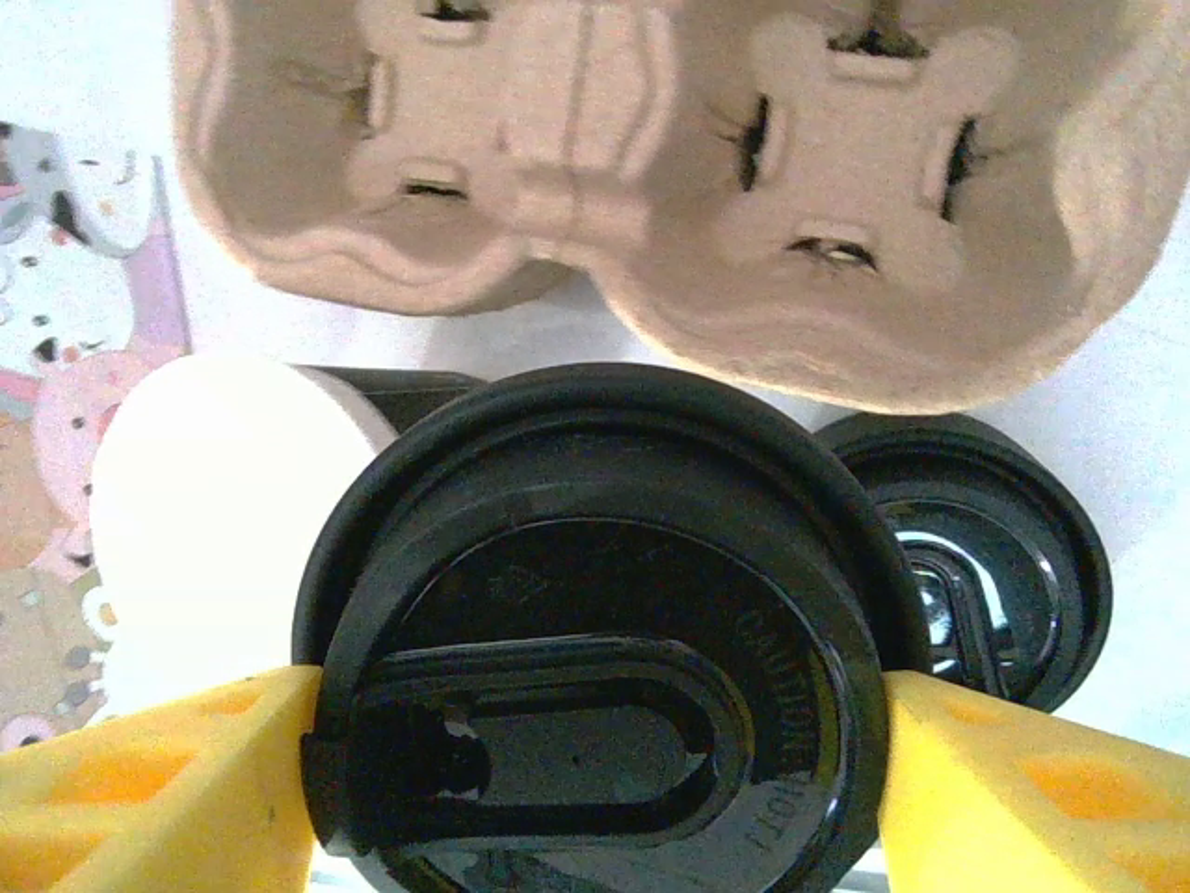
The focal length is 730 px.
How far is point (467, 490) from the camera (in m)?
0.083
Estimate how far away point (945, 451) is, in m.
0.180
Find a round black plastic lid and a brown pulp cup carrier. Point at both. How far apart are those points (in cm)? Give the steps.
Round black plastic lid: pixel (1006, 553), depth ≈ 17.1 cm
Brown pulp cup carrier: pixel (902, 231), depth ≈ 16.9 cm
Offset in the image plane ≈ 7.9 cm
Depth offset = 17.1 − 16.9 = 0.2 cm
Total distance = √(offset in the image plane² + depth offset²) = √(7.9² + 0.2²) = 7.9 cm
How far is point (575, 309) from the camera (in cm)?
24.0
